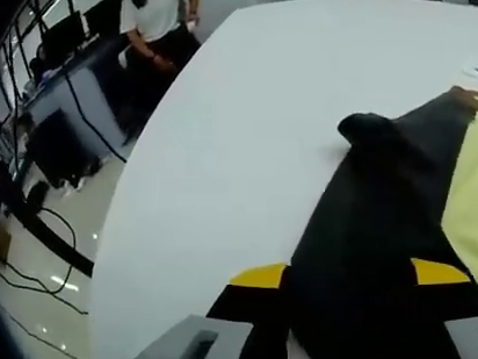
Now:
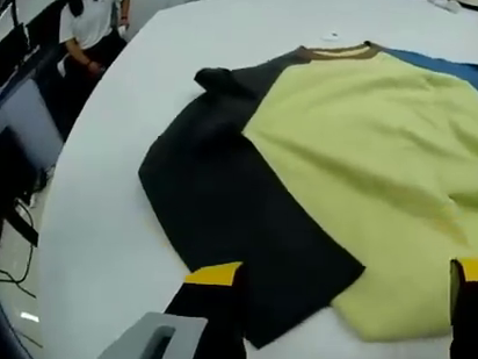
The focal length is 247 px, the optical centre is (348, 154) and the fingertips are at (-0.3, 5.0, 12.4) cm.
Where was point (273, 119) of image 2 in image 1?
[469, 210]
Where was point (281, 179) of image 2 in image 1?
out of view
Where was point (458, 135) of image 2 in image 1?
out of view
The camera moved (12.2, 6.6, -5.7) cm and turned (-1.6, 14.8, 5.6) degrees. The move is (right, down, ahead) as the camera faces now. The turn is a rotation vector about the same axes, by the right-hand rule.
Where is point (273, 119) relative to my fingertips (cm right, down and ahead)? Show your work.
Match in image 1: (469, 210)
Lens distortion: too large to triangulate
Depth ≈ 23.3 cm
Right of the camera ≈ -7.4 cm
Down from the camera ≈ -3.5 cm
From the fingertips = (right, down, depth) − fingertips = (-7.4, -3.5, 23.3) − (-0.3, 5.0, 12.4) = (-7.1, -8.5, 10.9) cm
Between the fingers? no
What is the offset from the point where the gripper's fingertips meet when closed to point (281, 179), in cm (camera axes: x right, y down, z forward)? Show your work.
Match in image 1: out of view, so can't triangulate
Depth ≈ 18.7 cm
Right of the camera ≈ -5.3 cm
Down from the camera ≈ 1.9 cm
From the fingertips = (right, down, depth) − fingertips = (-5.3, 1.9, 18.7) − (-0.3, 5.0, 12.4) = (-5.0, -3.1, 6.3) cm
Between the fingers? no
